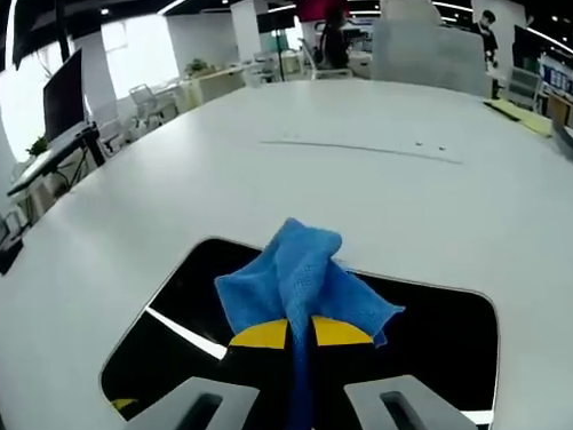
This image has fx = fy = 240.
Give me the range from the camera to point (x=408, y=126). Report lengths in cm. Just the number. 34.6
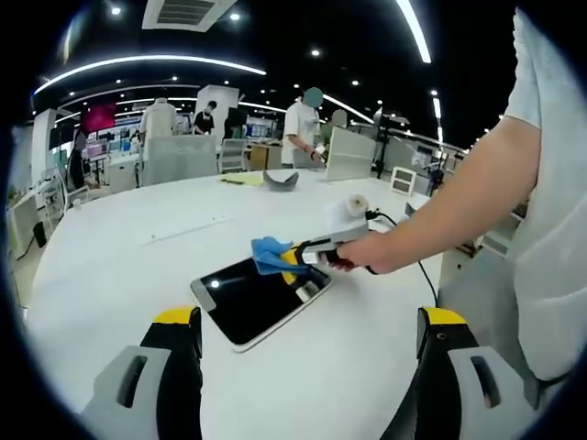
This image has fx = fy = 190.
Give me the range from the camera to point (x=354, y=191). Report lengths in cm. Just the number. 115.6
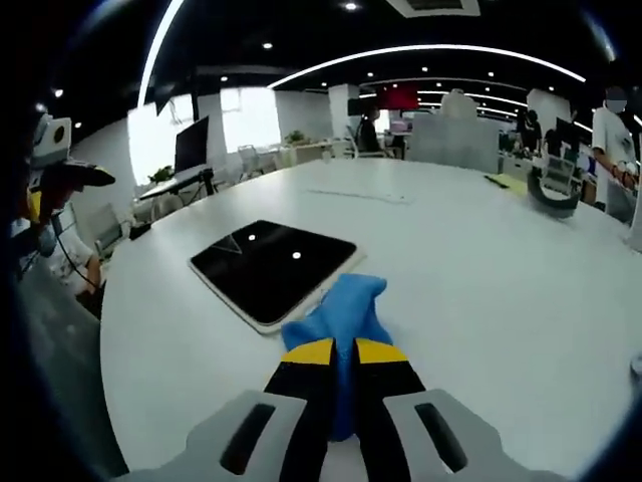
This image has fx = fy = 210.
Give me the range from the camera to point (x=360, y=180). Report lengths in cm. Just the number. 60.9
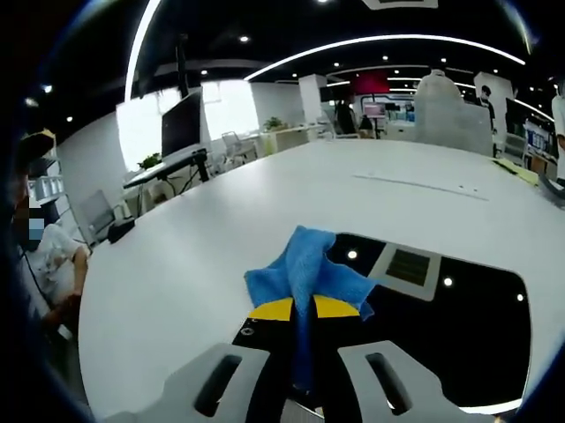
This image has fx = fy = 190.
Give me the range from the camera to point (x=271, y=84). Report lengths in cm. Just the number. 486.7
